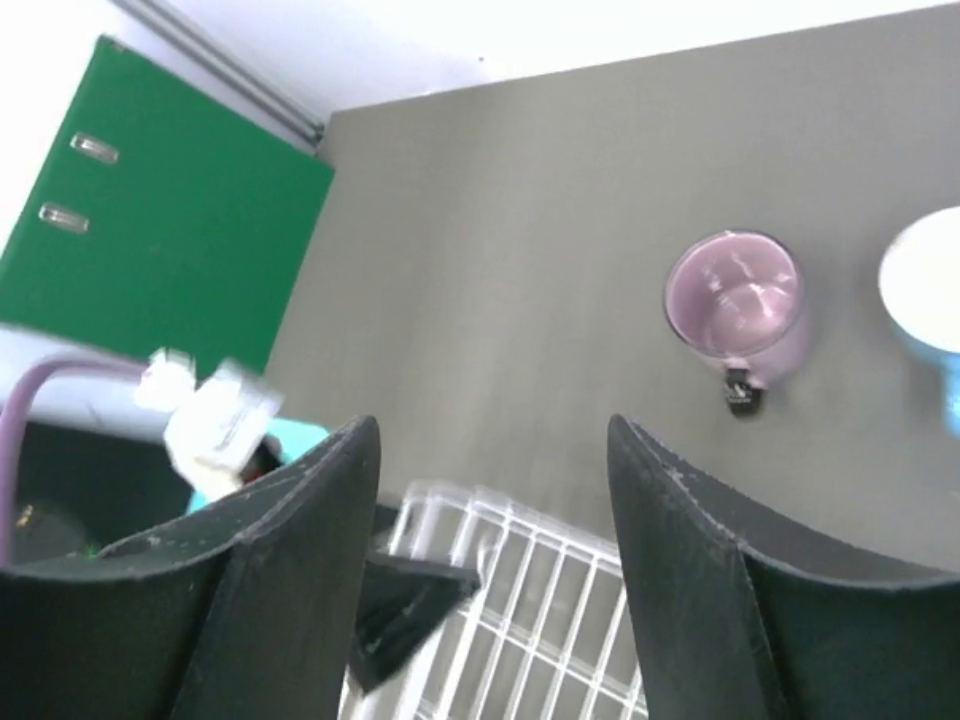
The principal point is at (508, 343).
1. how far away is the mauve mug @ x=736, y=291 from the gripper's fingertips in x, y and z? use cm and camera axes x right, y down, z forward, measuring from the fingertips.
(18.5, -6.2, 34.5)
